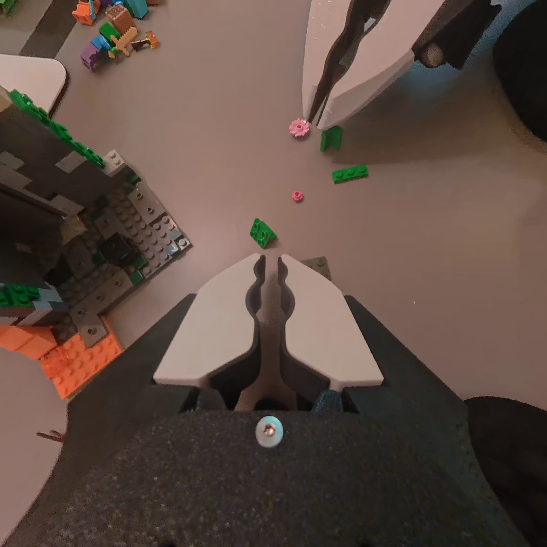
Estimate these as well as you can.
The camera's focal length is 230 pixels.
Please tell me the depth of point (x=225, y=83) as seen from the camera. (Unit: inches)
7.9 inches
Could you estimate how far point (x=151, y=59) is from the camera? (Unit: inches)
8.5 inches
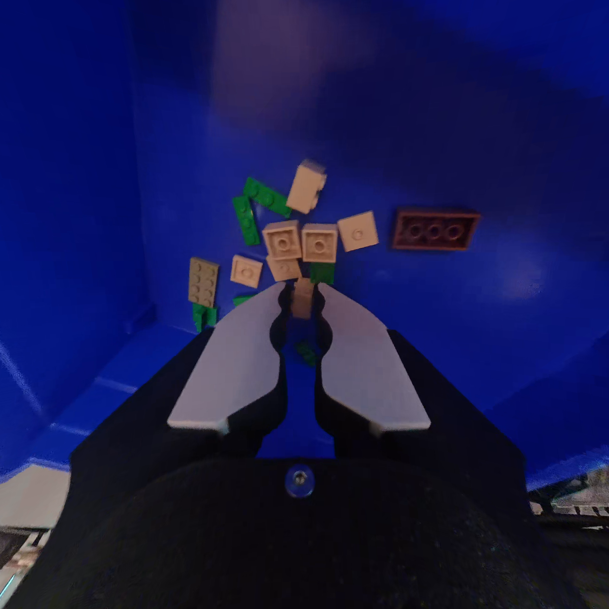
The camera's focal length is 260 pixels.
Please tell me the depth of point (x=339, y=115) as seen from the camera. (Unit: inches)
4.0 inches
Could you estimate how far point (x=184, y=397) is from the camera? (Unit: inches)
2.7 inches
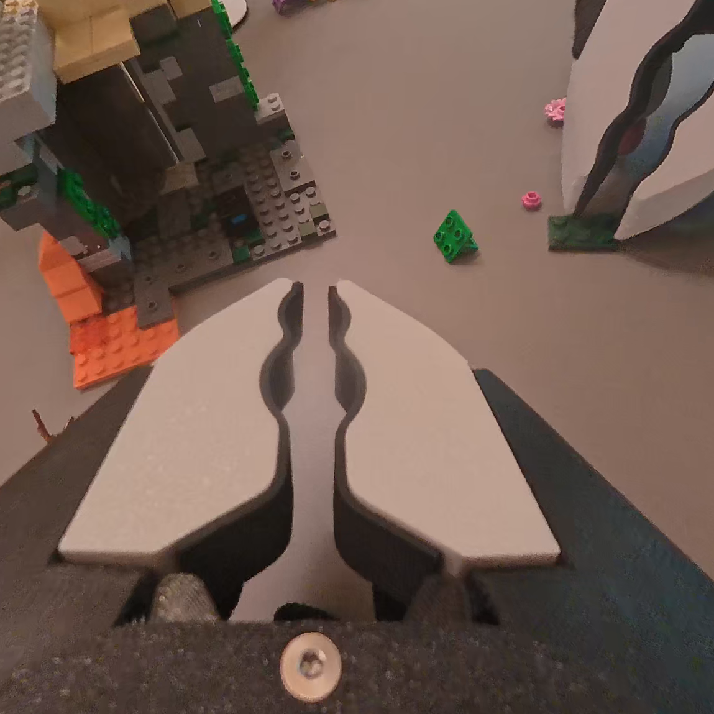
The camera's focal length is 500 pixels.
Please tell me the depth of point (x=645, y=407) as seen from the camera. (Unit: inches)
6.8 inches
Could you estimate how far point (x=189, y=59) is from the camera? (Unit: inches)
8.4 inches
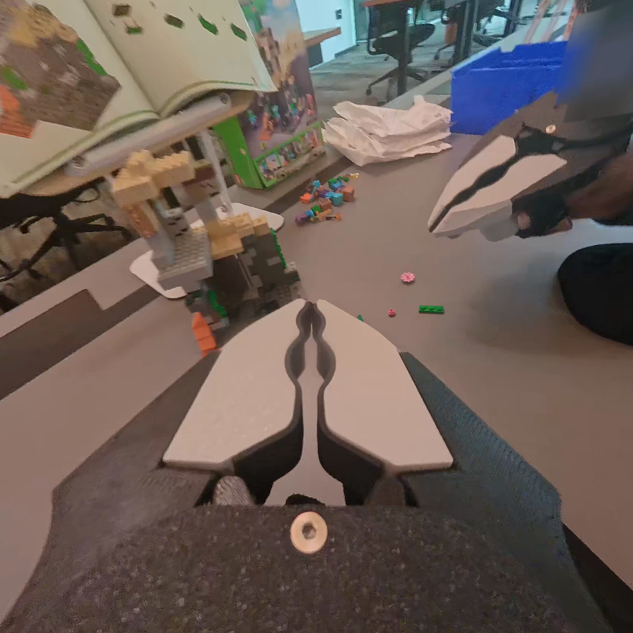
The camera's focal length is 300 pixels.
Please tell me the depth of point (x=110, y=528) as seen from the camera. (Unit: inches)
2.0 inches
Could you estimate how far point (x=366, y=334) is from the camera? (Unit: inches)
4.1 inches
